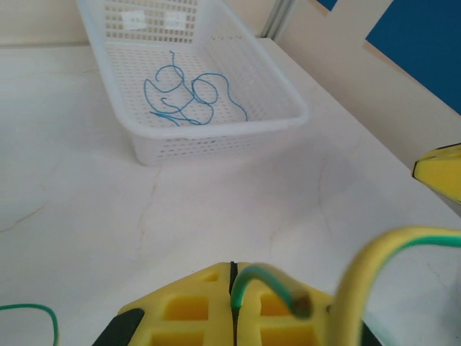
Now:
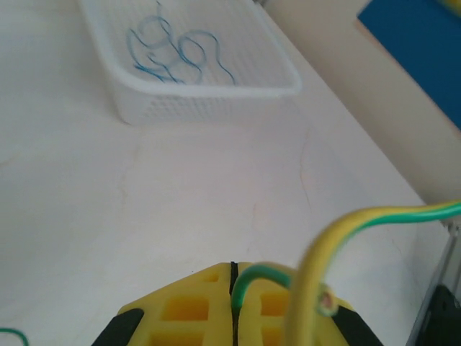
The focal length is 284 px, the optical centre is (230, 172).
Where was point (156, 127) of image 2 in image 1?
[172, 167]
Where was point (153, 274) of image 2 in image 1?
hidden
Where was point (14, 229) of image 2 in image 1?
[42, 272]
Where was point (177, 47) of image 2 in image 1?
[191, 90]
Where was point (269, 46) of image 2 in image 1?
[275, 80]
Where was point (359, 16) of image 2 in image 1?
[367, 39]
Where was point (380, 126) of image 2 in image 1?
[405, 143]
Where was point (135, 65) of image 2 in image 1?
[150, 111]
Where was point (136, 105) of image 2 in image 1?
[150, 149]
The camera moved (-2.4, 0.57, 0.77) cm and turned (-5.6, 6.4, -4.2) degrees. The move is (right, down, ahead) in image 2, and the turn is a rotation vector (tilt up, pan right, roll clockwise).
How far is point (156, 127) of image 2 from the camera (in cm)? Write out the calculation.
Match in image 1: (172, 167)
Lens distortion: small
With the camera's turn undone = (172, 167) rotated by (5.6, -6.4, 4.2) degrees = (139, 133)
Disparity in x = 139 − 156 = -17 px
Pixels from centre = 139 − 230 = -91 px
Depth = (focal length × move right − pixels from centre × move ahead) ÷ disparity = (284 × (-2.4) − (-91) × 0.77) ÷ (-17) = (-681.6 − (-70.07)) ÷ (-17) = -611.53 ÷ (-17) = 36.0 cm
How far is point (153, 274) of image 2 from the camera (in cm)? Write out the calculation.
Match in image 1: hidden, so can't triangulate
Depth ≈ 27.3 cm
